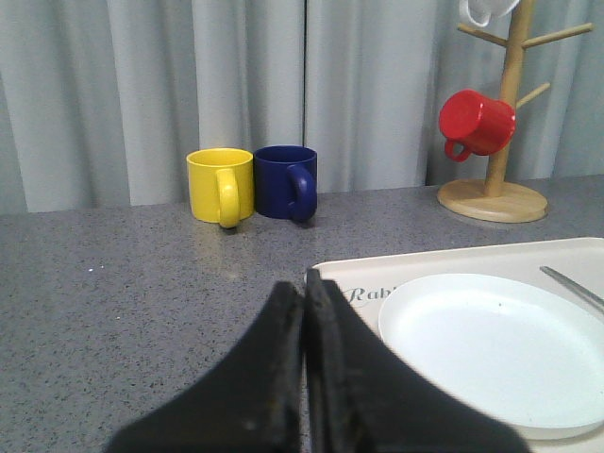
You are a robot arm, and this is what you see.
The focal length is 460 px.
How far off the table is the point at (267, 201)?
22 millimetres
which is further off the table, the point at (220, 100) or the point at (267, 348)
the point at (267, 348)
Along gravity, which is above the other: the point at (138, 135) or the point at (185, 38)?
the point at (185, 38)
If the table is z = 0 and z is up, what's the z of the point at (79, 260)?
0 millimetres
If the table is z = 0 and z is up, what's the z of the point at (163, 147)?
82 millimetres
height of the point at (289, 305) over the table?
194 millimetres
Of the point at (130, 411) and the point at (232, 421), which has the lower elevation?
the point at (130, 411)
